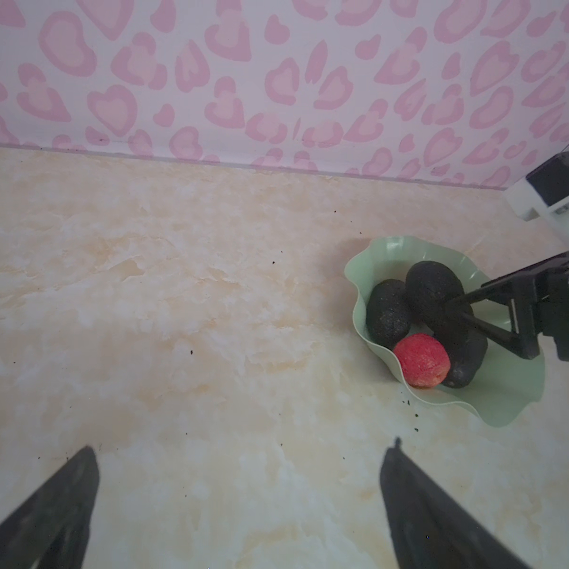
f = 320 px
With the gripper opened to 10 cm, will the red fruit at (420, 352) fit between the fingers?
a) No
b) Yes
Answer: b
